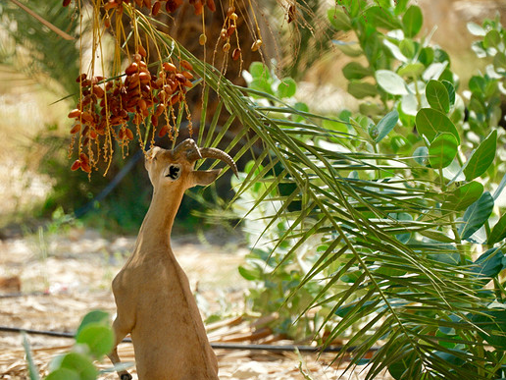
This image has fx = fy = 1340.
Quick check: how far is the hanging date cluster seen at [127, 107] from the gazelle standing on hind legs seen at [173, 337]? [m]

Roughly 0.744 metres.

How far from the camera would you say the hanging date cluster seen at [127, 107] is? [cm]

Roughly 387.4 centimetres.

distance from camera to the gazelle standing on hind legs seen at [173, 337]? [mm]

Roughly 4135 millimetres.

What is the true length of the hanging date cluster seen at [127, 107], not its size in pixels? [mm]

Roughly 397 millimetres.

